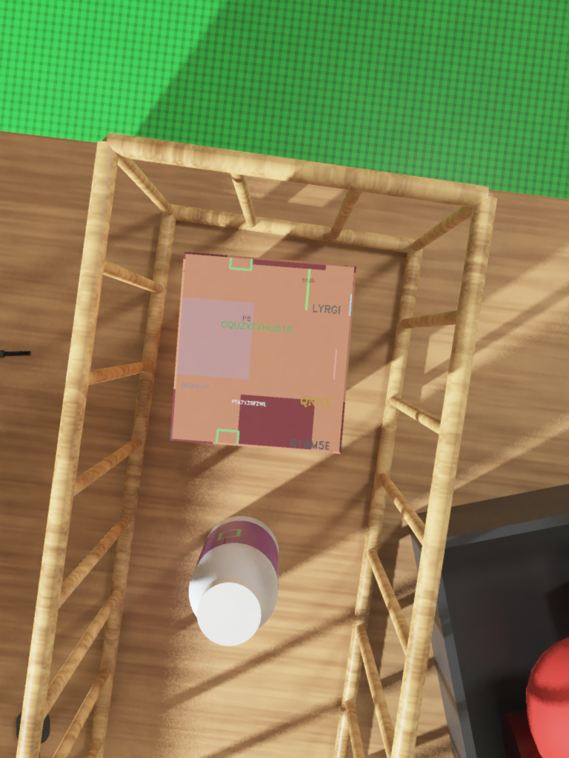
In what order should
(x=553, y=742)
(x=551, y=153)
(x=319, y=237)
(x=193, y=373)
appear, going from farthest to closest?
(x=551, y=153) > (x=319, y=237) > (x=553, y=742) > (x=193, y=373)

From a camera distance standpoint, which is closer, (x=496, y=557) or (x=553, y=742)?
(x=553, y=742)

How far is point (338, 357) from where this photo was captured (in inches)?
13.72

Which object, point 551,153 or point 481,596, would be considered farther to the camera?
point 551,153

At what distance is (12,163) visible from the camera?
56.8cm

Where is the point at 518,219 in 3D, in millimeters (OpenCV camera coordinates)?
(138, -95, 570)

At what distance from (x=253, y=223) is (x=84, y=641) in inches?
9.55

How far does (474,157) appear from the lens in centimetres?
140.1

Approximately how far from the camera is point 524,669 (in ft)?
1.897

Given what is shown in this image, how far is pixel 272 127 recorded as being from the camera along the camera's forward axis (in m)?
1.399

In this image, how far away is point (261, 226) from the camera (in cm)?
56.0

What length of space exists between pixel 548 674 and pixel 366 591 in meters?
0.122

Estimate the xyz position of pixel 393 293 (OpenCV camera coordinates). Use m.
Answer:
(0.065, -0.051, 0.572)

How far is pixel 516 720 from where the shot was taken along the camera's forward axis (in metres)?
0.543

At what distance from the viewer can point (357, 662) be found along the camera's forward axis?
0.571 m

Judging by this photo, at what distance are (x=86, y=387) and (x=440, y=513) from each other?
145mm

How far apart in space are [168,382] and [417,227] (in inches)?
6.85
